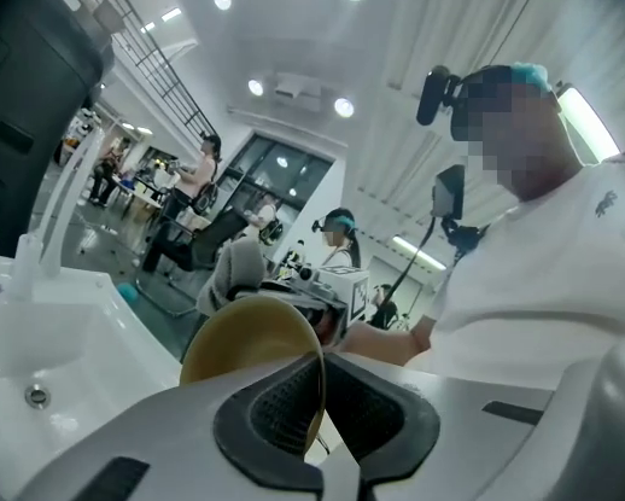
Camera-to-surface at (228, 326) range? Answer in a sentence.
The image puts the surface at (228, 326) at a depth of 125 mm.
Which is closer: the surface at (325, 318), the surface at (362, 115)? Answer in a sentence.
Between the surface at (325, 318) and the surface at (362, 115), the one closer to the camera is the surface at (325, 318).
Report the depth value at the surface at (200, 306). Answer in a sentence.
Relative to the camera, the surface at (200, 306) sits at a depth of 141 mm.
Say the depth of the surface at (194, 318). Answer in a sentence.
The surface at (194, 318) appears at a camera distance of 1308 mm.
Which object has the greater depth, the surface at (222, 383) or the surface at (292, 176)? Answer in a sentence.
Measured from the camera, the farther of the surface at (222, 383) and the surface at (292, 176) is the surface at (292, 176).
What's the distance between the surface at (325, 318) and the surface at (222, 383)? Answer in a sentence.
The distance from the surface at (325, 318) to the surface at (222, 383) is 156 mm.
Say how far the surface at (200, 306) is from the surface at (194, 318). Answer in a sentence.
The real-world distance between the surface at (200, 306) and the surface at (194, 318) is approximately 1548 mm.
